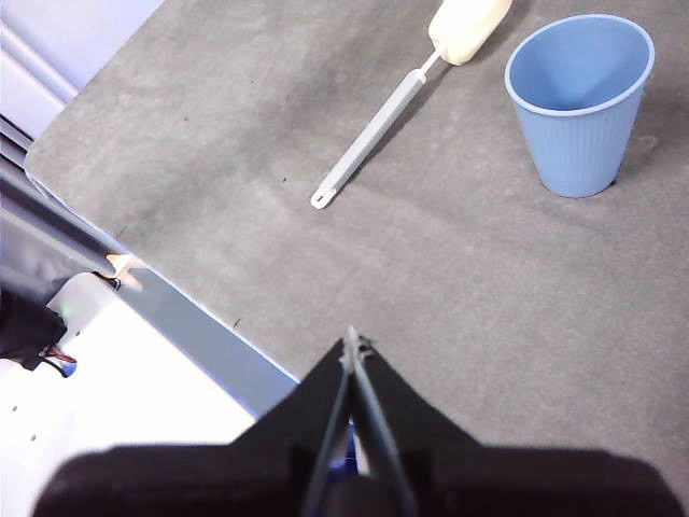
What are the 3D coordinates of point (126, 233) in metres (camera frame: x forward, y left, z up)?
(0.555, 0.258, 0.027)

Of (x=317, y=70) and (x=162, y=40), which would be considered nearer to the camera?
(x=317, y=70)

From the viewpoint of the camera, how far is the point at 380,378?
105 mm

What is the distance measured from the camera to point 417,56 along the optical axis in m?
0.511

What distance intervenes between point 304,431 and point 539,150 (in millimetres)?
302

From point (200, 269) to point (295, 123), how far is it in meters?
0.189

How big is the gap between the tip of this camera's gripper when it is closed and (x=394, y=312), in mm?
254

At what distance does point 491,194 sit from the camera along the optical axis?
1.313ft

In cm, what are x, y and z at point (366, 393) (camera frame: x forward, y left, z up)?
(10.1, -0.3, -2.8)

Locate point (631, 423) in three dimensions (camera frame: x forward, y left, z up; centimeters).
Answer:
(29.3, -16.7, -10.0)

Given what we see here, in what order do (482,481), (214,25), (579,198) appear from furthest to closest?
(214,25) → (579,198) → (482,481)

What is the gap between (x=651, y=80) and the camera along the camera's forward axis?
1.294 ft

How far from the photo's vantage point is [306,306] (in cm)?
41.9

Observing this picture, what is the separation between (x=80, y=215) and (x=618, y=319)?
1.948 ft

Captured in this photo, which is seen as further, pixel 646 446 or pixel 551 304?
pixel 551 304

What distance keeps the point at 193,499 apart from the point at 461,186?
38.8 centimetres

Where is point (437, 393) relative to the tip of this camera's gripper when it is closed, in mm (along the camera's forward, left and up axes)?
(210, -60, -71)

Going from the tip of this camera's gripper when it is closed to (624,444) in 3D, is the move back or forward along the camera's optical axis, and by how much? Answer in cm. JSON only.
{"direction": "forward", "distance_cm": 15.5}

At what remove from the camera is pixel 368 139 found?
461 mm

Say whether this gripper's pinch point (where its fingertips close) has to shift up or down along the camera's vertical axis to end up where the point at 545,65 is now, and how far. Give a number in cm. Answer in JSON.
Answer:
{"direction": "up", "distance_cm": 15.7}

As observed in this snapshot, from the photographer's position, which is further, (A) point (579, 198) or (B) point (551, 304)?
(A) point (579, 198)

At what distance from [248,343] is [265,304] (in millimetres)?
37

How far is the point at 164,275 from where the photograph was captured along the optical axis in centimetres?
50.0

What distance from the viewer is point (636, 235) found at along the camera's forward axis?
34.2cm

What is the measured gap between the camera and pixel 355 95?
518 mm

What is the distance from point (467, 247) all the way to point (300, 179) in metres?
0.192

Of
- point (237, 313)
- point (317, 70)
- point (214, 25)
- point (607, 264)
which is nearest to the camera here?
point (607, 264)
